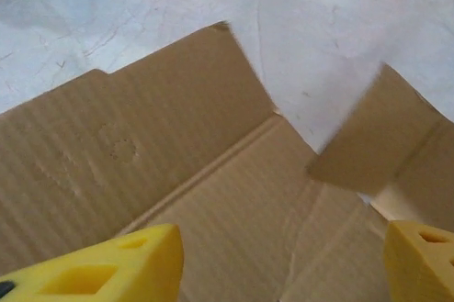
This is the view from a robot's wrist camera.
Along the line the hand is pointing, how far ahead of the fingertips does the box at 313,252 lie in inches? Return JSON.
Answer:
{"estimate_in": 1.4}
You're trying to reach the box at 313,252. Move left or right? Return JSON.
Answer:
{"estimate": "right"}
